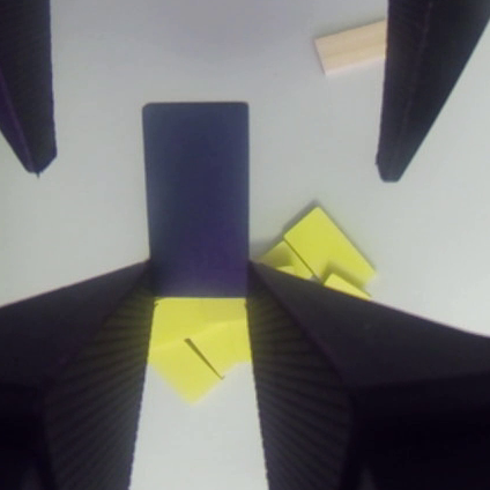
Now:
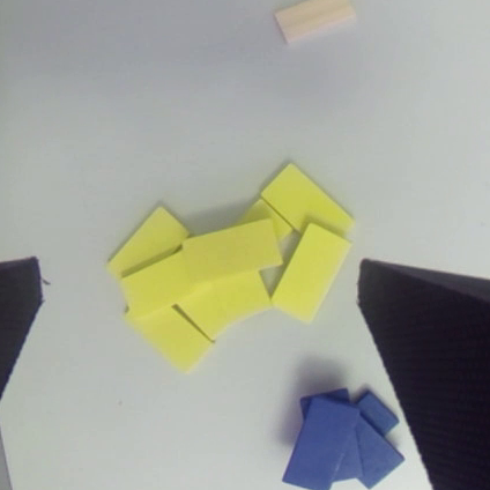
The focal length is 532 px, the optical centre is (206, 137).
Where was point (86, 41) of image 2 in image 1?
[111, 47]
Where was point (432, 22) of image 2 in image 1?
[478, 68]
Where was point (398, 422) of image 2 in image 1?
hidden
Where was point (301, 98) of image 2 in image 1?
[334, 137]
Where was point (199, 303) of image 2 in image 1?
[211, 339]
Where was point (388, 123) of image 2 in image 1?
[421, 173]
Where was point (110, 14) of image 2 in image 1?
[138, 20]
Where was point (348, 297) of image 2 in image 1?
hidden
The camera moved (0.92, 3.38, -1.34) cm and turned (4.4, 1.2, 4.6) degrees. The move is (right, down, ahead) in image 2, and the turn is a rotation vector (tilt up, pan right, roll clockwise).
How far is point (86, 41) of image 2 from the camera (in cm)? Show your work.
Same point in image 1: (111, 47)
Lens distortion: small
With the camera's turn undone = (111, 47) rotated by (-4.4, -1.2, -4.6) degrees = (95, 97)
Disparity in y = 97 − 41 = 56 px
Pixels from centre = 97 − 137 = -40 px
Depth = (focal length × move down − pixels from centre × move ahead) ÷ disparity = (532 × 3.38 − (-40) × (-1.34)) ÷ 56 = (1798.16 − 53.6) ÷ 56 = 1744.56 ÷ 56 = 31.2 cm
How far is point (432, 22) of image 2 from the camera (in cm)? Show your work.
Same point in image 1: (478, 68)
Lens distortion: too large to triangulate
Depth by eye ≈ 25.7 cm
